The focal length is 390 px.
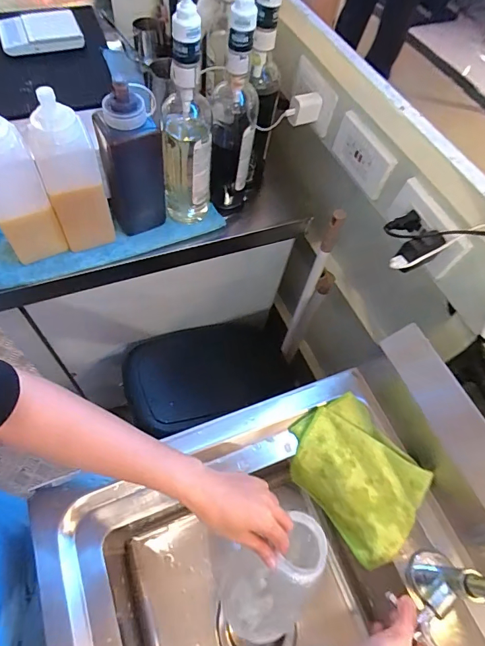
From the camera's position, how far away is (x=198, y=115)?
0.550 meters

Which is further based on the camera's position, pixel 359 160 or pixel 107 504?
pixel 359 160

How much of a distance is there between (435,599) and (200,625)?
1.146 ft

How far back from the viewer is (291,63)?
659mm

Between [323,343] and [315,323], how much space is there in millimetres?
54

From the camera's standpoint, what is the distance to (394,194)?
1.810ft

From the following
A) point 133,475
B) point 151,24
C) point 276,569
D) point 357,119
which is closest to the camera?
point 133,475

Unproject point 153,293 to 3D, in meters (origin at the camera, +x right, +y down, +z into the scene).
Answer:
(-0.171, -0.057, 0.742)

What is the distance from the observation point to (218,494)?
1.312 ft

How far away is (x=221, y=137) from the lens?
1.996ft

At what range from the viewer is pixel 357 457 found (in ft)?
1.725

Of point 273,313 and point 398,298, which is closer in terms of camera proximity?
point 398,298

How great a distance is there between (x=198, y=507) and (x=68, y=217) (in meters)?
0.445

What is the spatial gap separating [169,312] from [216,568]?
46.7 cm

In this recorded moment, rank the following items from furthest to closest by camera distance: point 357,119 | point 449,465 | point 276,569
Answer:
point 357,119 > point 449,465 > point 276,569

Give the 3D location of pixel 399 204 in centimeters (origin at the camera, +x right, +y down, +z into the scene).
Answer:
(21.4, -16.4, 54.7)

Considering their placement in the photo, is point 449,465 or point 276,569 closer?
point 276,569

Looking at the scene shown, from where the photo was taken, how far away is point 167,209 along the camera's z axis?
0.687 meters

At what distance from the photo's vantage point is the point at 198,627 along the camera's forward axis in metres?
0.595

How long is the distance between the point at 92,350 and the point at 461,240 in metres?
0.724

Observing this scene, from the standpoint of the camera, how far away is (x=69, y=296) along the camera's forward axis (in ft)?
2.170

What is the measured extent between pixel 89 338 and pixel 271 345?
16.40 inches

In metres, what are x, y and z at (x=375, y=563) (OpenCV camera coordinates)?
(0.153, 0.278, 0.478)
